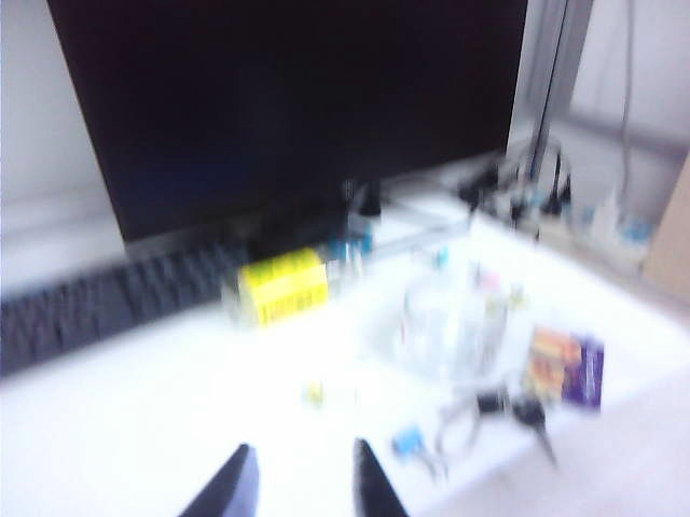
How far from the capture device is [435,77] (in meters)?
0.602

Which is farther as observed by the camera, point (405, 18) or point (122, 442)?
point (405, 18)

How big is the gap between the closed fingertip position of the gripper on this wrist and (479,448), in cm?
35.3

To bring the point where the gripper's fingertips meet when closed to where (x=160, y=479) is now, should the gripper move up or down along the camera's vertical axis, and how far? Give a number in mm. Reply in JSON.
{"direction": "down", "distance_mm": 134}

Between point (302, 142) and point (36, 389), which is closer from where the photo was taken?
point (36, 389)

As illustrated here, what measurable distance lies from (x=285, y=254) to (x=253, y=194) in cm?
7.9

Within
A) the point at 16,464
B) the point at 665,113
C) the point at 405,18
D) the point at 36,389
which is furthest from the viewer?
the point at 665,113

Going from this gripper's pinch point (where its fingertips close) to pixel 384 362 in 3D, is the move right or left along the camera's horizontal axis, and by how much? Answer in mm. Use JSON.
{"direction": "right", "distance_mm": 39}

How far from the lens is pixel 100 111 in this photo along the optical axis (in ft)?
1.448

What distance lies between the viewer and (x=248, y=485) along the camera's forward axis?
0.295 ft

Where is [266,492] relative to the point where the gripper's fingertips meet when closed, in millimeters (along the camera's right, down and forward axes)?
(-58, 140, 281)

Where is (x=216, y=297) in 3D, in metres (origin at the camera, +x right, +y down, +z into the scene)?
(-0.156, 0.043, 0.552)

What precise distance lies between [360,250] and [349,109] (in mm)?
166

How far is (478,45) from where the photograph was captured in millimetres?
611

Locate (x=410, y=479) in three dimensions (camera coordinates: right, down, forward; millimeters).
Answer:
(44, 172, 385)

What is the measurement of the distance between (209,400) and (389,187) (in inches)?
18.88

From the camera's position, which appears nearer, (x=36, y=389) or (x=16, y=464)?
(x=16, y=464)

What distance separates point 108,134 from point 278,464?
332 millimetres

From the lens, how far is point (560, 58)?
842 mm

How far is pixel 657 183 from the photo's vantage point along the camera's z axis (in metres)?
0.763

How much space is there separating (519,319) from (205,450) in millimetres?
347

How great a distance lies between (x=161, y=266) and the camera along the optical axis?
22.91 inches

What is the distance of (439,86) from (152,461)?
51.4 centimetres

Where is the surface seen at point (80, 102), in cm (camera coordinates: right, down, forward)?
(-24.0, -13.8, 43.2)

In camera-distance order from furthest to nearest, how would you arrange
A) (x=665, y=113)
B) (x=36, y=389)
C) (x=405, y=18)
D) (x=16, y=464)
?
(x=665, y=113), (x=405, y=18), (x=36, y=389), (x=16, y=464)

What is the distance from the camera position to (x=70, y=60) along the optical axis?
41.2 cm

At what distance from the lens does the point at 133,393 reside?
1.496 ft
